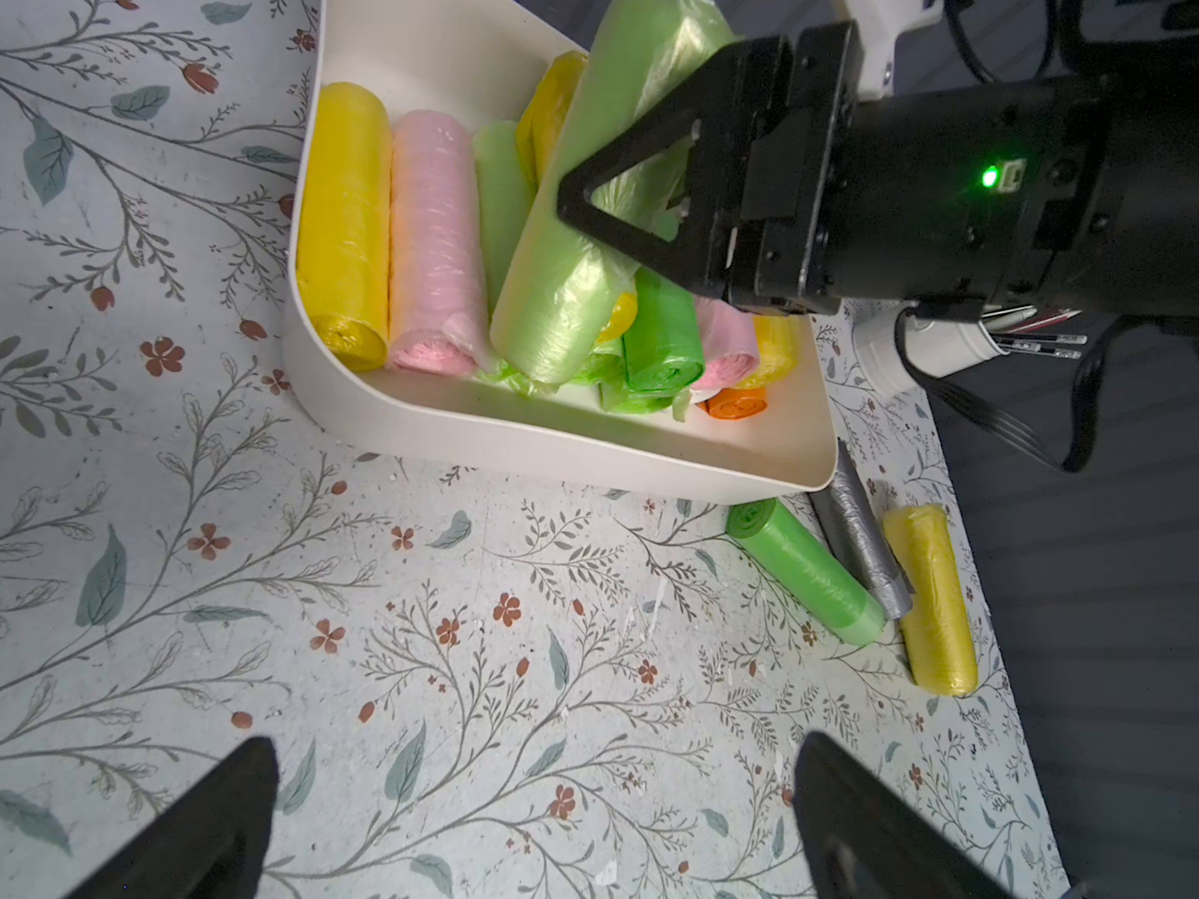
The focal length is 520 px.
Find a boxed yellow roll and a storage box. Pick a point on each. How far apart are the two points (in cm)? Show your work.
Boxed yellow roll: pixel (343, 225), depth ≈ 23.8 cm
Storage box: pixel (538, 440), depth ≈ 23.9 cm
Gap in the image plane ≈ 12.7 cm
Depth gap = 23.9 − 23.8 = 0.1 cm
Straight-line distance = √(gap in the image plane² + depth gap²) = √(12.7² + 0.1²) = 12.7 cm
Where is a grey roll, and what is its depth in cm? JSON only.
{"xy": [859, 540], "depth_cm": 43.6}
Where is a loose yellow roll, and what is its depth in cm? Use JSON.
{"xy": [933, 602], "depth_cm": 46.8}
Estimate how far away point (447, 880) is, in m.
0.23
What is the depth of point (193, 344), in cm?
23.6
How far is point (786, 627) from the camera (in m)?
0.40
